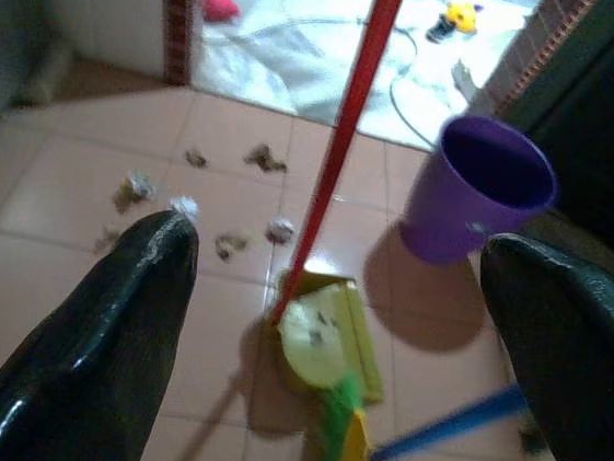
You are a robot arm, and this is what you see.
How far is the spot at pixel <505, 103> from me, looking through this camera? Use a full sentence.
The range from the camera to the spot at pixel <505, 103> is 122.4 cm.

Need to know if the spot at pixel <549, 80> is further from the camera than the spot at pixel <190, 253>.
Yep.

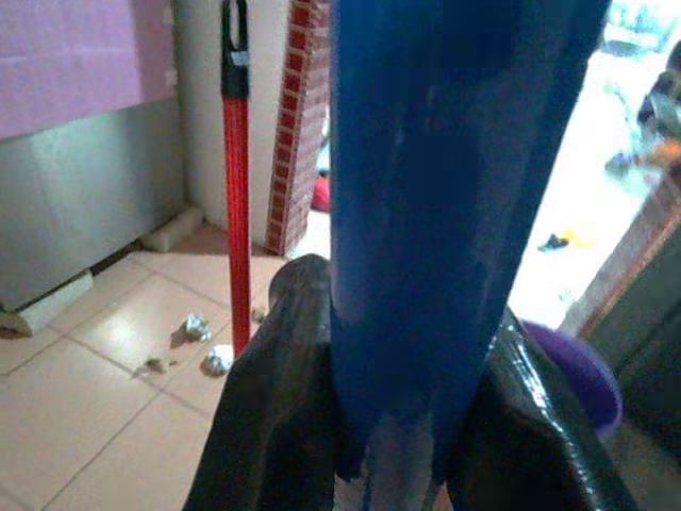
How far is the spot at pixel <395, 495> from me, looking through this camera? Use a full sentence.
The range from the camera to the spot at pixel <395, 495> is 6.9 cm.

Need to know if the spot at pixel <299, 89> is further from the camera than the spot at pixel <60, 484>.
Yep.

